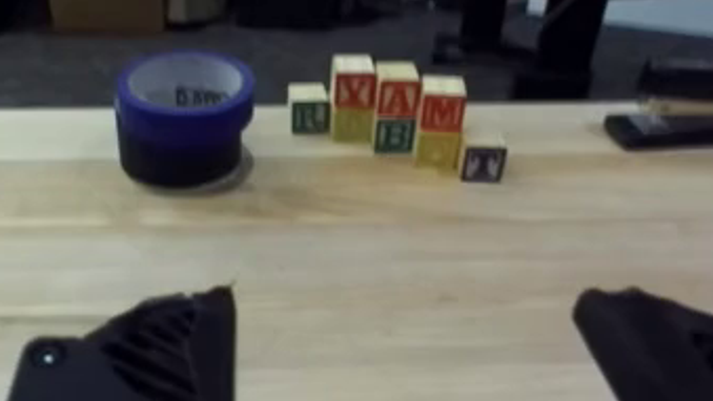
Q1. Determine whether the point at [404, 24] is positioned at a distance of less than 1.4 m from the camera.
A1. no

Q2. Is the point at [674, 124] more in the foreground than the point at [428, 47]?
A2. yes

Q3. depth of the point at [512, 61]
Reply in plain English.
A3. 2.99 m from the camera.

